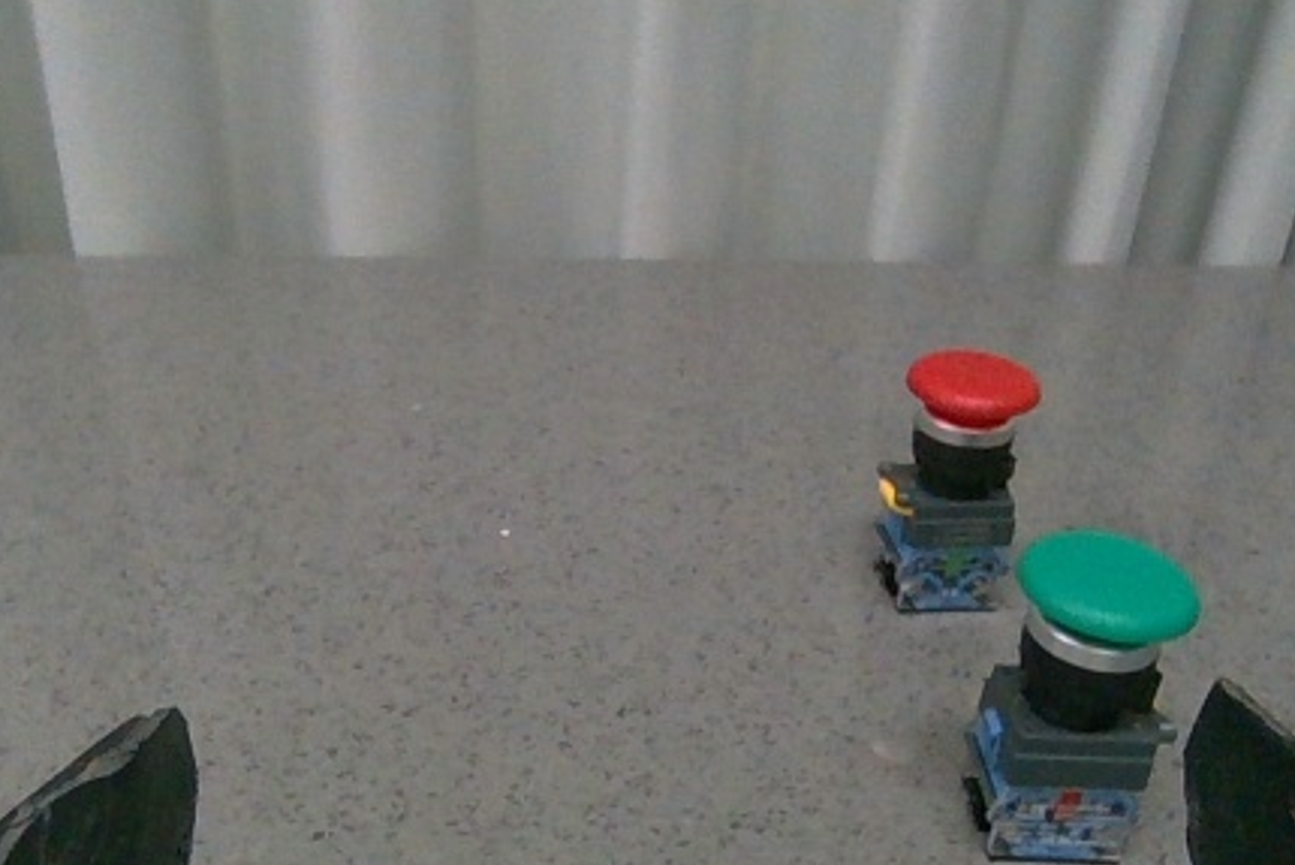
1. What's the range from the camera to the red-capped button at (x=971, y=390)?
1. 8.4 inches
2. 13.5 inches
2.
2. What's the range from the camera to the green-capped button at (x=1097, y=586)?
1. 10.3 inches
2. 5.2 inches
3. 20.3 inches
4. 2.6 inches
1.
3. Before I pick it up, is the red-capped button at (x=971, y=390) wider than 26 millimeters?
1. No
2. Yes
2.
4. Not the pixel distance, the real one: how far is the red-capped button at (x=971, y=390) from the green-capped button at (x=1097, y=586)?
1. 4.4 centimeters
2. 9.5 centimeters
2.
